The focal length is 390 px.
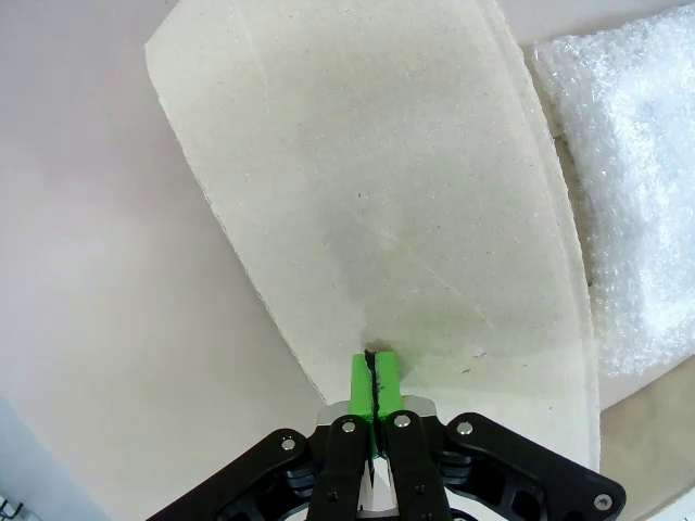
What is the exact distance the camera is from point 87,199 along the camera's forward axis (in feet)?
0.655

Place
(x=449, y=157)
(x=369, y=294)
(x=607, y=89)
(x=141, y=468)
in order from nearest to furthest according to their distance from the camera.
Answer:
(x=449, y=157), (x=369, y=294), (x=607, y=89), (x=141, y=468)

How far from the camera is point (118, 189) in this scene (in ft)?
0.648

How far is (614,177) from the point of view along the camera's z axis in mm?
186

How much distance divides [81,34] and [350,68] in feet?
0.593

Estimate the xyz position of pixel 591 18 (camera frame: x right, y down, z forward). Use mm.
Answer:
(135, -135, 154)

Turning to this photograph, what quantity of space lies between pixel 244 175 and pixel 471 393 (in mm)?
124

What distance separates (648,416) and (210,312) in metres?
0.324

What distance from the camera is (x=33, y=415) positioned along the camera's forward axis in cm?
27.6

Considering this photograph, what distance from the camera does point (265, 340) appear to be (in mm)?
229

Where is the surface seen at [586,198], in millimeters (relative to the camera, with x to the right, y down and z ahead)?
(137, -38, 192)

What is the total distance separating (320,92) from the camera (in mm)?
117

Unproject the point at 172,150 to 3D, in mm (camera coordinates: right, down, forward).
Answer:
(-92, -61, 190)

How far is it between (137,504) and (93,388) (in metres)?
0.163

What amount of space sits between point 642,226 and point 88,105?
0.341m

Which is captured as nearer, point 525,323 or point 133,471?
point 525,323

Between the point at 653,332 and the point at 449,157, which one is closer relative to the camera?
the point at 449,157

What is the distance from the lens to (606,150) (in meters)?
0.181

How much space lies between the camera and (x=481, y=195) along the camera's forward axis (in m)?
0.115

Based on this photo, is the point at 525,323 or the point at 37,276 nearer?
the point at 525,323

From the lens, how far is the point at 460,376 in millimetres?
146

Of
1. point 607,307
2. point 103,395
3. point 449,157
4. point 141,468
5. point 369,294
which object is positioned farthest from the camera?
point 141,468

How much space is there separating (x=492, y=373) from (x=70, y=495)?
49.1 cm
